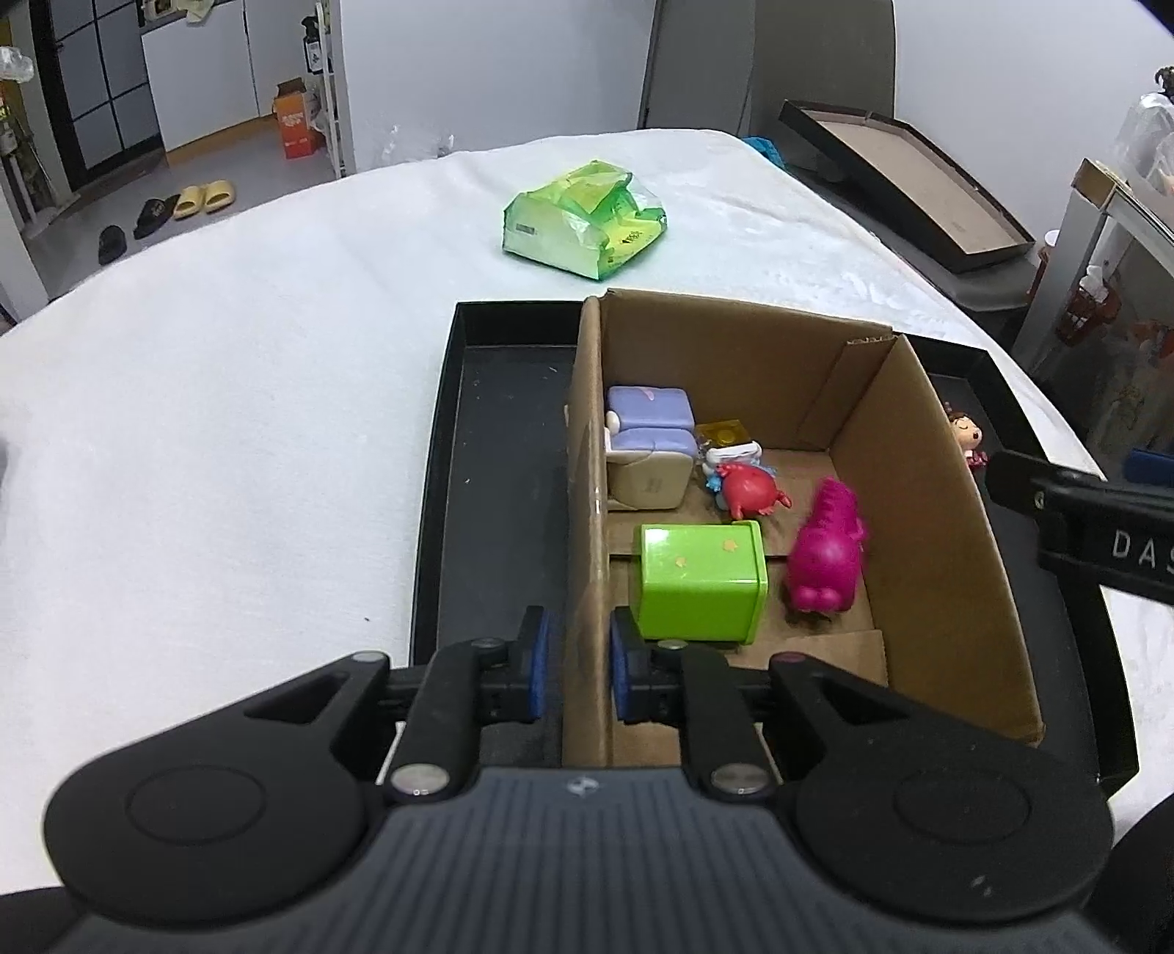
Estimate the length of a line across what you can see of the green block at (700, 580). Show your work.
Actual size ≈ 5.1 cm
Edges: (634, 577), (767, 583)
Apparent size = √((767 − 634)² + (583 − 577)²) = 133 px
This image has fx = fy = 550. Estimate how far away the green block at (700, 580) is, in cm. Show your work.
Distance from the camera = focal length × actual size ÷ apparent size = 550 × 5.1 ÷ 133 = 21.1 cm
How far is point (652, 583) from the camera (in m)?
0.20
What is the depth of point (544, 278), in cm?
39.5
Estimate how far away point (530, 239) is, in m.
0.39
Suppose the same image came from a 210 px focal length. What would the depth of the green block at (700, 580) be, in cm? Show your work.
Distance from the camera = focal length × actual size ÷ apparent size = 210 × 5.1 ÷ 133 = 8.1 cm
